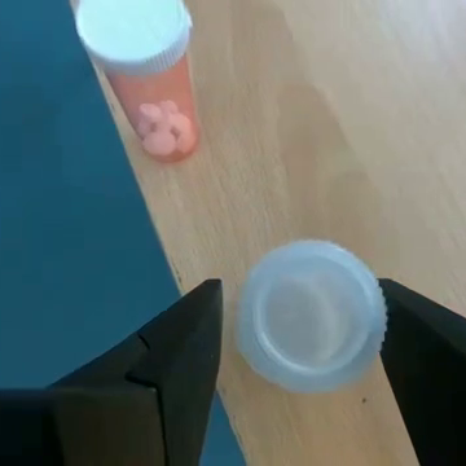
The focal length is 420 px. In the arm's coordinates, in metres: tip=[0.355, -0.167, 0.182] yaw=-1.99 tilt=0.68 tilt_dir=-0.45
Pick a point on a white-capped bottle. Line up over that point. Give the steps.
White-capped bottle: at (310, 315)
Spot straight below the gripper: (310, 302)
Gap right in the picture ≈ -0.002 m
Gap up in the picture ≈ -0.005 m
Picture right, in the arm's axes = (cos(yaw), sin(yaw)) = (cos(-1.99), sin(-1.99)) = (-0.407, -0.913)
Picture up, in the arm's axes = (-sin(yaw), cos(yaw)) = (0.913, -0.407)
Move = gap right * picture right + gap up * picture up = -0.002 * (-0.407, -0.913) + (-0.005) * (0.913, -0.407) = (-0.004, 0.004) m
Target = tip + move = (0.355, -0.167) + (-0.004, 0.004) = (0.351, -0.163) m
Distance to move = sqrt((-0.004)^2 + 0.004^2) = 0.006 m
Lined up already (within 0.02 m)? 0.006 < 0.02, so yes
